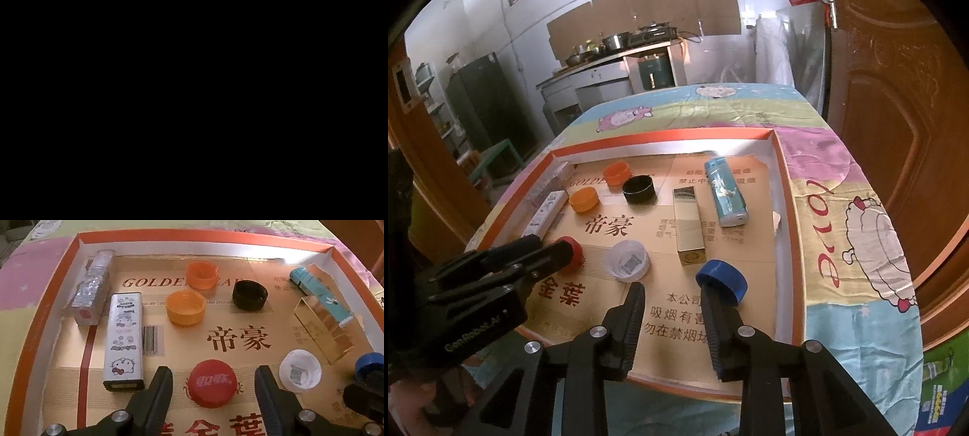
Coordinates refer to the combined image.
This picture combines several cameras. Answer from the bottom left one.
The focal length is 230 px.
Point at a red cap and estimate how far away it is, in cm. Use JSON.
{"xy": [213, 383], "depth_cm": 13.2}
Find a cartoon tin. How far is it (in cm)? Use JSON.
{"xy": [124, 341], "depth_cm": 13.9}
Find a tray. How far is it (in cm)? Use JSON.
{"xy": [31, 335], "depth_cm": 11.4}
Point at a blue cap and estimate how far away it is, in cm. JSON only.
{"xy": [371, 364], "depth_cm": 14.6}
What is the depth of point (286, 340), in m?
0.179
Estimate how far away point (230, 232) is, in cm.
22.8
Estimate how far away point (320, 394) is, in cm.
15.1
